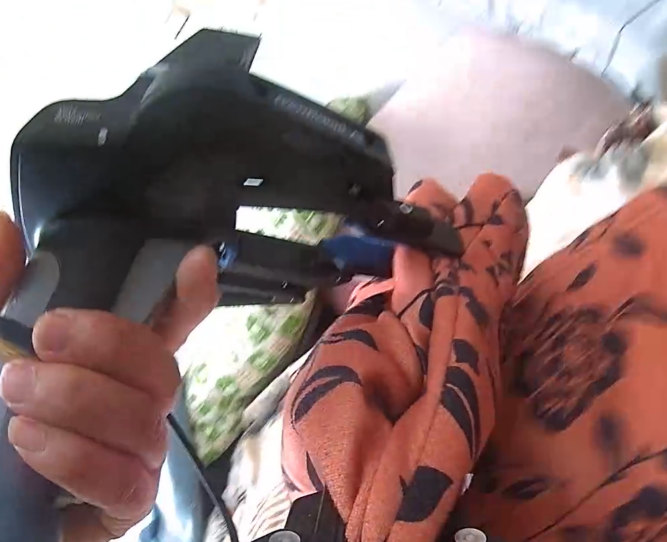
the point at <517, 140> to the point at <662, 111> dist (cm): 18.8
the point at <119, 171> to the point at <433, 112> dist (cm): 47.9
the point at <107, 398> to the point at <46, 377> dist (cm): 1.6
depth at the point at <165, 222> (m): 0.111
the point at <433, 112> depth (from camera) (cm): 50.5
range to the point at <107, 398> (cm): 7.9
